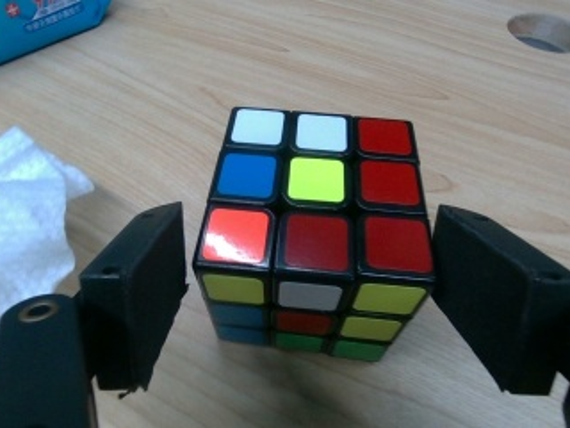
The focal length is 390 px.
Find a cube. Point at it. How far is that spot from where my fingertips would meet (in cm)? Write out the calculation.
Where the fingertips would meet: at (299, 243), depth: about 11.2 cm
Cube: at (317, 222), depth: about 8.5 cm
Forward = object depth - fingertip depth = 8.5 - 11.2 = -2.7 cm
Right of the fingertips: about 0.2 cm
Down from the fingertips: about -0.7 cm
Distance = sqrt(forward^2 + right^2 + down^2) = sqrt((-2.7)^2 + 0.2^2 + (-0.7)^2) = 2.8 cm
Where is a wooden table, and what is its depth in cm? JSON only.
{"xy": [515, 134], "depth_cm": 19.4}
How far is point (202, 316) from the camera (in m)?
0.137
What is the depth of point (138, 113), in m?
0.203
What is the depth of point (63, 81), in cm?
22.0
